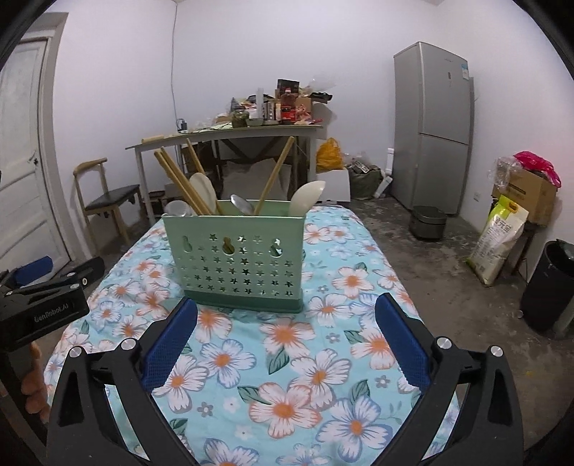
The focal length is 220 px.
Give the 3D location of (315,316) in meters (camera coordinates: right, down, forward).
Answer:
(0.042, 0.108, 0.284)

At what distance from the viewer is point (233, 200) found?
273 mm

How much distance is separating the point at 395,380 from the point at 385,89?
2.512 meters

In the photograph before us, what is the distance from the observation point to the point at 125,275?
0.339 m

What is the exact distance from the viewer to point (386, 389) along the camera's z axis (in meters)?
0.179

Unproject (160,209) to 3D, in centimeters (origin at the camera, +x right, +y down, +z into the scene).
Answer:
(-113.9, -25.1, 179.8)

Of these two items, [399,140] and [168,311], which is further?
[399,140]

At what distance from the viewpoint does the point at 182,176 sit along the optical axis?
0.736 ft

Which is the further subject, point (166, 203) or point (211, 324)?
point (166, 203)

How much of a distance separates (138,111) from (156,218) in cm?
111.1

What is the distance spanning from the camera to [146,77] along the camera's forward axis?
149.1 centimetres

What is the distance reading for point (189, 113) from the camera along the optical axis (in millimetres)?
2128

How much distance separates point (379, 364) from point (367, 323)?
0.213 feet

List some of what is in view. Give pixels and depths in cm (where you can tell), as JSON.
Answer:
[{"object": "grey fridge", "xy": [432, 125], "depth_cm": 138.3}, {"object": "cluttered desk", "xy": [230, 133], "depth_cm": 102.3}, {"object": "pale green utensil holder", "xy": [235, 251], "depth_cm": 26.5}, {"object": "rice cooker", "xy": [429, 222], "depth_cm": 131.0}, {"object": "wooden chair", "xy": [108, 197], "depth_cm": 117.2}, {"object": "black bin", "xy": [549, 283]}]

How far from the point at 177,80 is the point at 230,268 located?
280.8 centimetres

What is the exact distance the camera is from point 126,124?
1.445 meters

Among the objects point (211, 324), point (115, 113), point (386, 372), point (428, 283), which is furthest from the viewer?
point (115, 113)

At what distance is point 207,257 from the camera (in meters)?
0.273
